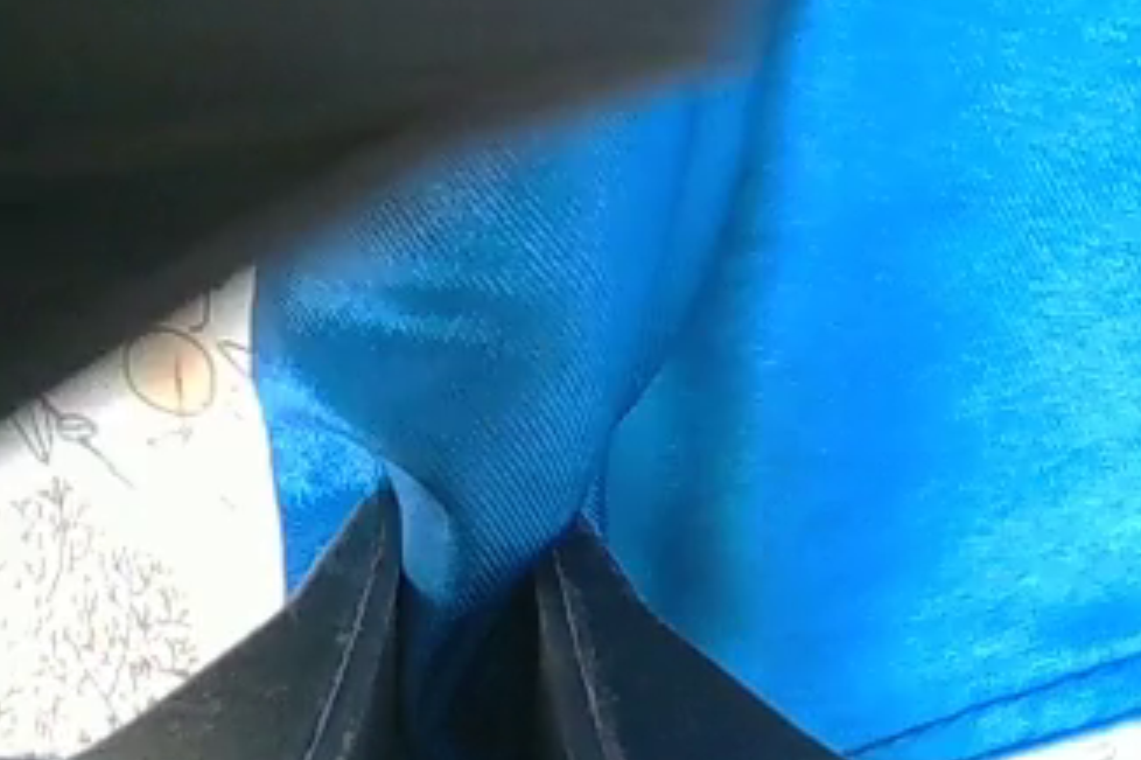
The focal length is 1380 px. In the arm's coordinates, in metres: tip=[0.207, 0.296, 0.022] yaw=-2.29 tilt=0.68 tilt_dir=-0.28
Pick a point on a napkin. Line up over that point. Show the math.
Napkin: at (1044, 267)
Going straight down, the gripper lands at: (498, 499)
Error right in the image ≈ 0.055 m
Error up in the image ≈ 0.032 m
Image right, in the arm's axes = (cos(yaw), sin(yaw)) = (cos(-2.29), sin(-2.29)) = (-0.659, -0.752)
Image up, in the arm's axes = (-sin(yaw), cos(yaw)) = (0.752, -0.659)
Move = error right × image right + error up × image up = 0.055 × (-0.659, -0.752) + 0.032 × (0.752, -0.659) = (-0.012, -0.062) m
Target = tip + move = (0.207, 0.296) + (-0.012, -0.062) = (0.195, 0.234) m
Distance to move = √((-0.012)² + (-0.062)²) = 0.063 m
Lined up already (within 0.02 m)? 0.063 ≥ 0.02, so no
